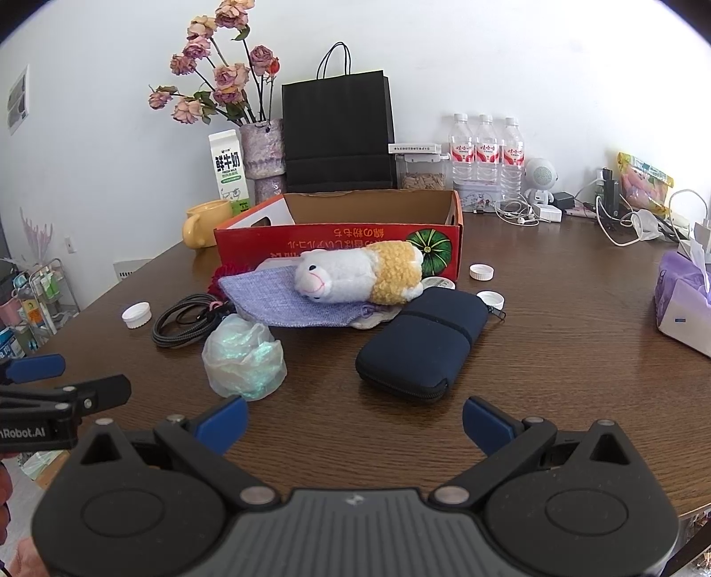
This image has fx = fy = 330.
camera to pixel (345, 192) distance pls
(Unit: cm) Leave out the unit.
57.1

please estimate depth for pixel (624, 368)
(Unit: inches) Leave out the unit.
8.9

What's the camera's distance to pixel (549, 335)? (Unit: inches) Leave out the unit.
10.9

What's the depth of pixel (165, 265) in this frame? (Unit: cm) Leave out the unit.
54.4

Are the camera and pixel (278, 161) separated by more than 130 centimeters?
no

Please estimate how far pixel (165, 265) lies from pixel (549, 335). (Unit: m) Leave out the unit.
0.617

